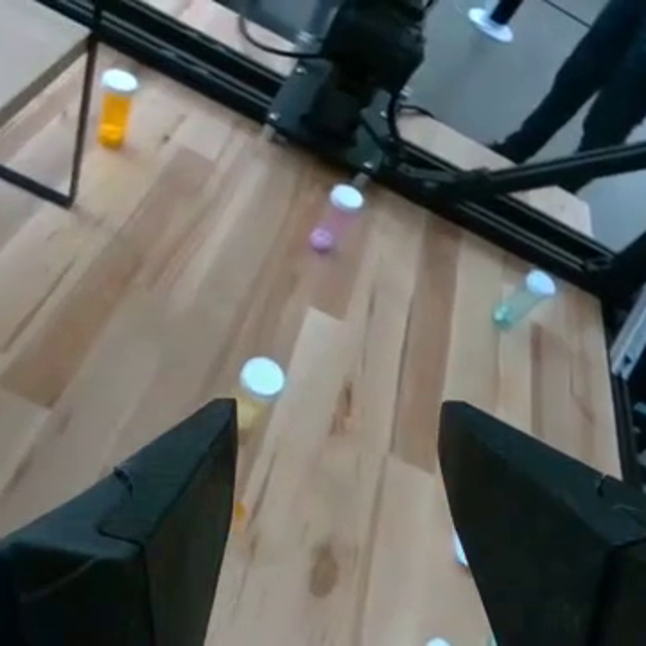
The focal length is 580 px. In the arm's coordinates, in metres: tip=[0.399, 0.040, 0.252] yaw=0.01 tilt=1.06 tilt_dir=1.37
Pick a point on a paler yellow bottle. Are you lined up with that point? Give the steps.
Paler yellow bottle: pixel (119, 81)
Going straight down, the gripper lands: below the picture
Error right in the picture ≈ -0.095 m
Error up in the picture ≈ 0.394 m
Picture right, in the arm's axes = (cos(yaw), sin(yaw)) = (cos(0.01), sin(0.01)) = (1.000, 0.010)
Picture up, in the arm's axes = (-sin(yaw), cos(yaw)) = (-0.010, 1.000)
Move = error right × picture right + error up × picture up = -0.095 × (1.000, 0.010) + 0.394 × (-0.010, 1.000) = (-0.099, 0.393) m
Target = tip + move = (0.399, 0.040) + (-0.099, 0.393) = (0.300, 0.433) m
Distance to move = √((-0.099)² + 0.393²) = 0.405 m
Lined up (within 0.02 m)? 0.405 ≥ 0.02, so no
